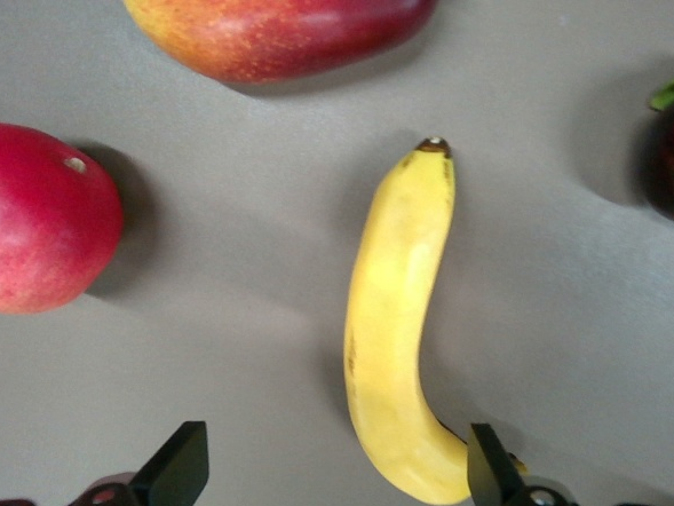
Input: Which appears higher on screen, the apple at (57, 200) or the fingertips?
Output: In the image, the apple at (57, 200) appears higher than the fingertips.
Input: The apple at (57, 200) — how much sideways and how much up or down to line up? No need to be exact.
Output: Shift 0.11 m left and 0.09 m up.
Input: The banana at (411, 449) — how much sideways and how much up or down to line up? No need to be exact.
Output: Shift 0.03 m right and 0.02 m down.
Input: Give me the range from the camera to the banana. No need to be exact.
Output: 0.21 m or so.
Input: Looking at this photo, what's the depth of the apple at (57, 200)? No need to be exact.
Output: It's 0.17 m away.
